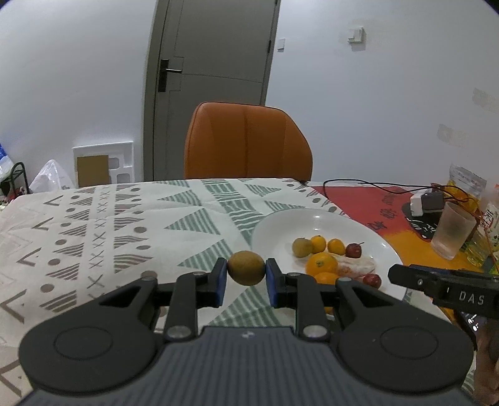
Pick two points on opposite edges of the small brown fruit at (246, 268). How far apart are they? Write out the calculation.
True span ≈ 2.2 cm
Edges: (246, 250), (246, 285)
Span in the image = 285 - 250 = 35 px
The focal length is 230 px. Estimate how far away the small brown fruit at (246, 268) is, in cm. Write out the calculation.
Depth = focal length * true span / span in the image = 230 * 2.2 / 35 = 14.5 cm
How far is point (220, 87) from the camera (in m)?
1.50
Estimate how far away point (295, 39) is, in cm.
121.7
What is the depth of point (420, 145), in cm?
65.7
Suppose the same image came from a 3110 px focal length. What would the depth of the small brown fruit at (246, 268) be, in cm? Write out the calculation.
Depth = focal length * true span / span in the image = 3110 * 2.2 / 35 = 195.5 cm
